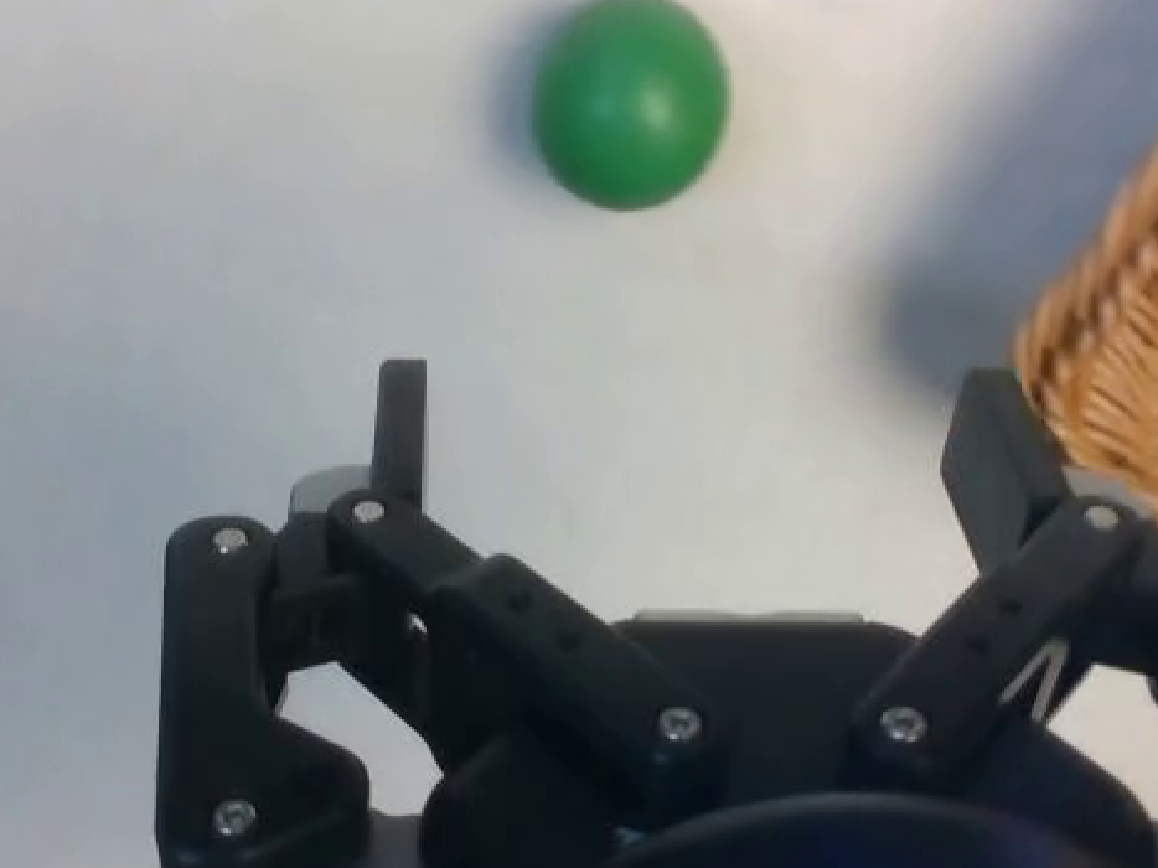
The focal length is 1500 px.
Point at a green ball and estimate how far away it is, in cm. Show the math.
Pixel: (631, 90)
Endpoints: (534, 100), (727, 100)
Size in pixels = 727 - 534 = 193 px
True size ≈ 4.0 cm
Depth = focal length · true size / size in pixels = 1500 · 4.0 / 193 = 31.1 cm
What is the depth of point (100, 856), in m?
0.492
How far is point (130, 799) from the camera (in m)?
0.477
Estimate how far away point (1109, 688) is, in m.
0.448
